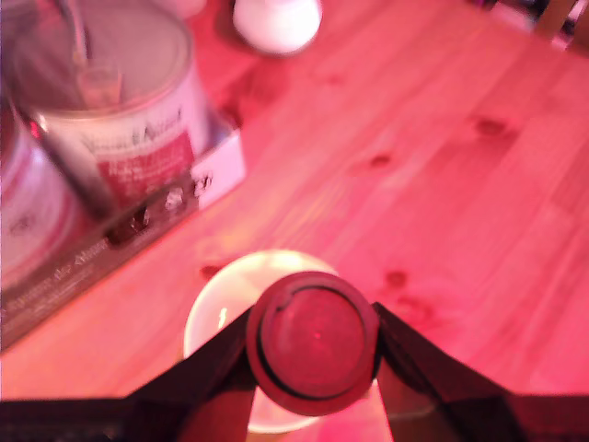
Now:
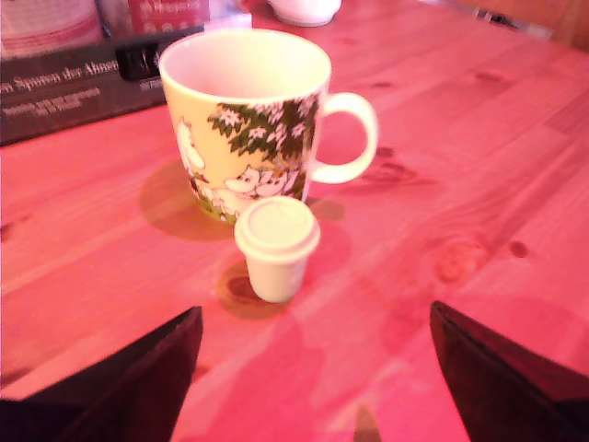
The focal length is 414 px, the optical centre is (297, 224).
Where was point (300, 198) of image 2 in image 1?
hidden
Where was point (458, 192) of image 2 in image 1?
[474, 333]
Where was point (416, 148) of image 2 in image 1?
[427, 268]
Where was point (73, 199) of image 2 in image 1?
hidden
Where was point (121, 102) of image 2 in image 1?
[117, 263]
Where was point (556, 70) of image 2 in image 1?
[560, 98]
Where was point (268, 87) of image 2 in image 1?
hidden
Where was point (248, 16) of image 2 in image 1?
[235, 131]
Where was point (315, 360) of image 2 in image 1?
out of view
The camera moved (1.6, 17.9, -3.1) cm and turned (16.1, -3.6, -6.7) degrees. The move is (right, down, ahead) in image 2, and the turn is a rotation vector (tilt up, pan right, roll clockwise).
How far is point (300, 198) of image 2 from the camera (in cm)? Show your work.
In image 1: hidden, so can't triangulate
Estimated depth ≈ 23.9 cm
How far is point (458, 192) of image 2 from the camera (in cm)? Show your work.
In image 1: (474, 333)
Lens distortion: small
With the camera's turn undone = (474, 333) rotated by (-16.1, 3.6, 6.7) degrees = (509, 504)
Parallax in y = 504 - 192 = 312 px
Pixels from centre = 504 - 224 = 280 px
Depth = (focal length × move down - pixels from centre × move ahead) / parallax = (414 × 17.9 - 280 × (-3.1)) / 312 = (7410.6 - (-868)) / 312 = 8278.6 / 312 = 26.5 cm
